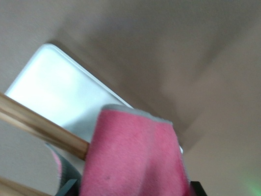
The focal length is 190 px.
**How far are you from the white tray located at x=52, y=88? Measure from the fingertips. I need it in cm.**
approximately 14.3 cm

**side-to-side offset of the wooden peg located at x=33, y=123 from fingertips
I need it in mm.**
left: 66 mm

